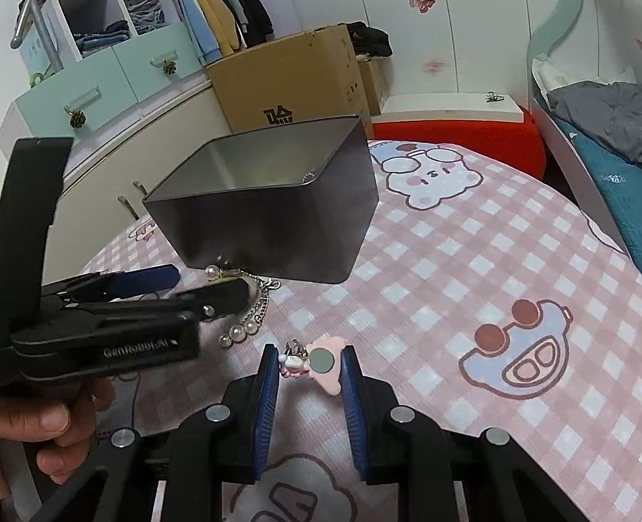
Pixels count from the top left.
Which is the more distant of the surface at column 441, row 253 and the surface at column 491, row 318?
the surface at column 441, row 253

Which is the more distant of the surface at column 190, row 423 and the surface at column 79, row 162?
the surface at column 79, row 162

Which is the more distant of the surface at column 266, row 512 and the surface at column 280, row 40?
the surface at column 280, row 40

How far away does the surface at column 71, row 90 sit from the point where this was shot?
585 mm

